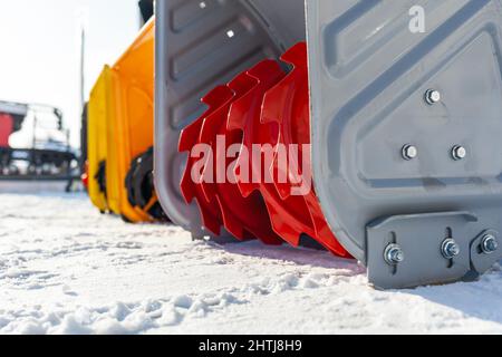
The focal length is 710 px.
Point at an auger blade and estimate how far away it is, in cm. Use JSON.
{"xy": [297, 144], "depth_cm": 111.8}
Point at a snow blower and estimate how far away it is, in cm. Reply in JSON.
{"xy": [124, 135], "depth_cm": 187.3}
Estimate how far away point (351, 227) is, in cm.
99.0
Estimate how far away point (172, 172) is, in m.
1.445
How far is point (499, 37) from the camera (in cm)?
108.0
